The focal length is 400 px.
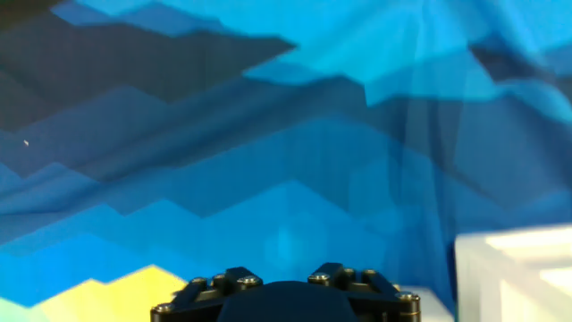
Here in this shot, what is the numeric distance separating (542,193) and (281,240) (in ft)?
0.946

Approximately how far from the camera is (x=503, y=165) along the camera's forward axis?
435 millimetres

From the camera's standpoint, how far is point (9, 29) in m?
0.400

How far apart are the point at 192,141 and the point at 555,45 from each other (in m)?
0.389

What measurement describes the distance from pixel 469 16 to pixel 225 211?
32.2 centimetres

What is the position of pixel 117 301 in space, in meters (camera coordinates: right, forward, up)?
(-0.188, 0.444, -0.148)

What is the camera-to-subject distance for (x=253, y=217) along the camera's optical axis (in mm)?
436

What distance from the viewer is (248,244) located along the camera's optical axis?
1.442ft

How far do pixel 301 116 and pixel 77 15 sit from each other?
0.800 feet

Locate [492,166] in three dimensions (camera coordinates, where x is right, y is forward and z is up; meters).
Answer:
(0.217, 0.435, 0.000)

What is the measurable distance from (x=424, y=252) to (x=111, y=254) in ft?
1.109

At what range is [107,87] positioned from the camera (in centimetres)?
41.1

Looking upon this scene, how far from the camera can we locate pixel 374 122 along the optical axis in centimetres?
42.5

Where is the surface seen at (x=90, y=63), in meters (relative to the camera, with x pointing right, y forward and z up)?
(-0.200, 0.407, 0.104)

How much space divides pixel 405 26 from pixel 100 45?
1.007ft

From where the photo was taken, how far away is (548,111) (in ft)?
1.398

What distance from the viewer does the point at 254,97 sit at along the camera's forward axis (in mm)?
416

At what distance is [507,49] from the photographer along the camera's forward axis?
0.416 metres
